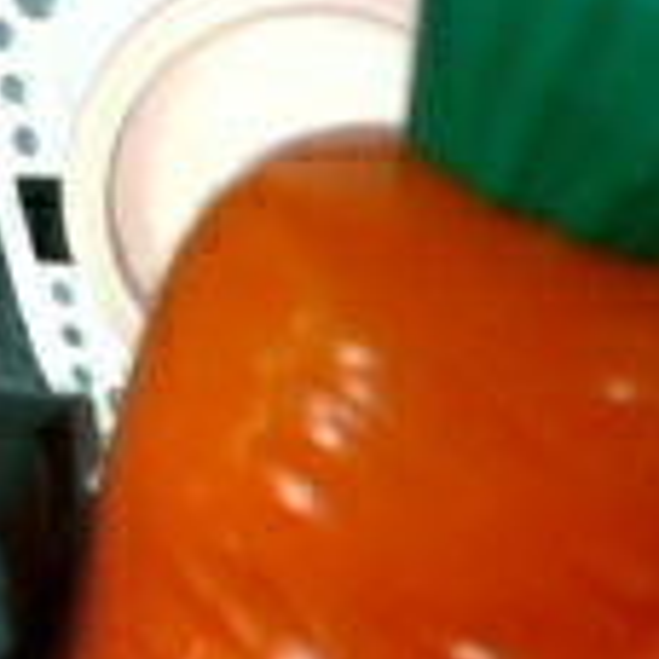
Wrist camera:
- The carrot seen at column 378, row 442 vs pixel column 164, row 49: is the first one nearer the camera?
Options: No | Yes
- Yes
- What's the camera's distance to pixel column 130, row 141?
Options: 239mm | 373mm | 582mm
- 239mm
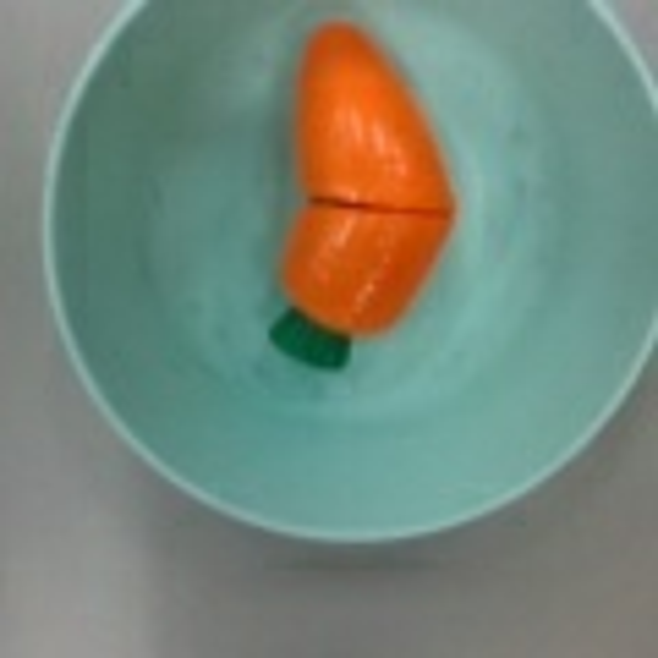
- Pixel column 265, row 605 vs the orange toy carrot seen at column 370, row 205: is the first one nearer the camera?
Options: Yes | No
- No
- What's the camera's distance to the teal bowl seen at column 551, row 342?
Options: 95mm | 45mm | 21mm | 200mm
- 200mm
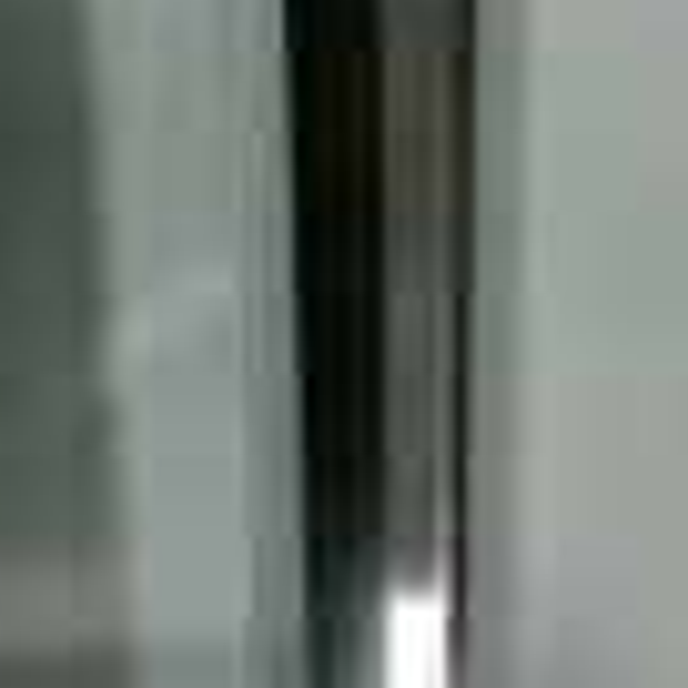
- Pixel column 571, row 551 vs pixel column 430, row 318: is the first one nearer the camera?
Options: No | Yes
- No
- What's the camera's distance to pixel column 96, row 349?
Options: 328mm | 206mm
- 328mm
